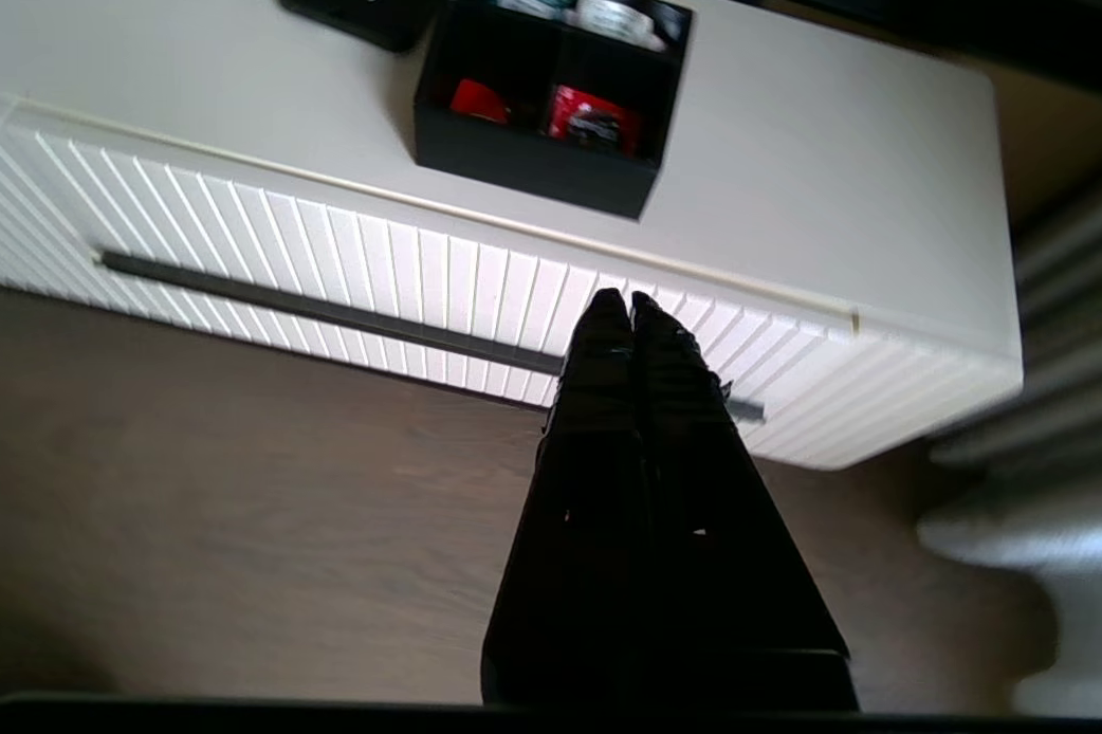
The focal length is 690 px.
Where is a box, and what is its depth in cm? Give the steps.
Location: (521, 53)
Endpoints: (524, 190), (565, 23)
Size in pixels = sqrt((565 - 524)^2 + (190 - 23)^2) = 172 px
Physical size ≈ 11.3 cm
Depth = focal length * physical size / size in pixels = 690 * 11.3 / 172 = 45.3 cm
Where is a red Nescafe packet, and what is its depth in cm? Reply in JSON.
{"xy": [591, 122], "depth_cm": 49.1}
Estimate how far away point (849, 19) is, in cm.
67.9
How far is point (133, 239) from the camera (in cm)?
56.5
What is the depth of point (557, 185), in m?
0.469
